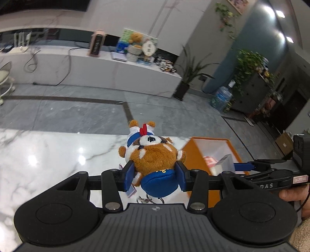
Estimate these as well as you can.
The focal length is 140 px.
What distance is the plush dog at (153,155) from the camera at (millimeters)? 131mm
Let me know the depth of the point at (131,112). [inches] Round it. 49in
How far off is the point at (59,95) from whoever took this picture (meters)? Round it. 1.01m
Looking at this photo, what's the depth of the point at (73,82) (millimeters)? 1148mm
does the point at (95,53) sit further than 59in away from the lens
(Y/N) N
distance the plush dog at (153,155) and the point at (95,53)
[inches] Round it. 49in
